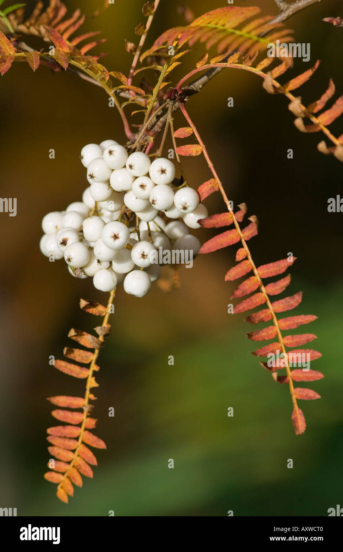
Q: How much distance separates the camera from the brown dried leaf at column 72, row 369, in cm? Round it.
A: About 28cm.
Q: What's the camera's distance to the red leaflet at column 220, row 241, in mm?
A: About 248mm.
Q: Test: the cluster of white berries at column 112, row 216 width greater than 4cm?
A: Yes
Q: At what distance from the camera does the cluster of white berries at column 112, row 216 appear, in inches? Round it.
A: I'd say 11in.
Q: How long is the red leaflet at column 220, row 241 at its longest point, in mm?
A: 16mm or so.
